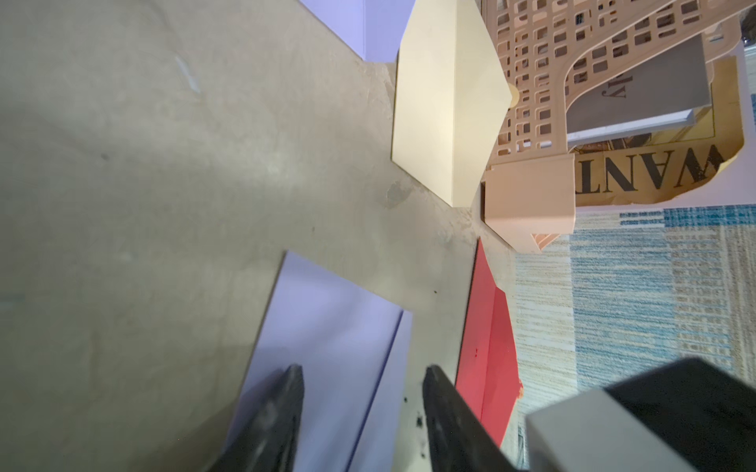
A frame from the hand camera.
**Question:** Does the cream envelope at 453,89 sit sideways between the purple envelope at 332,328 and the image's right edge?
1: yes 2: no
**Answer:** 1: yes

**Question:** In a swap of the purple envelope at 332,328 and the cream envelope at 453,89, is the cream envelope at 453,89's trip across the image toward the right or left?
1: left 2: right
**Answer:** 1: left

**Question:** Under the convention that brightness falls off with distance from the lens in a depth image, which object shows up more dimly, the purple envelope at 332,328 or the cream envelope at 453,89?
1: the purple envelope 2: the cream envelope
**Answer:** 2: the cream envelope

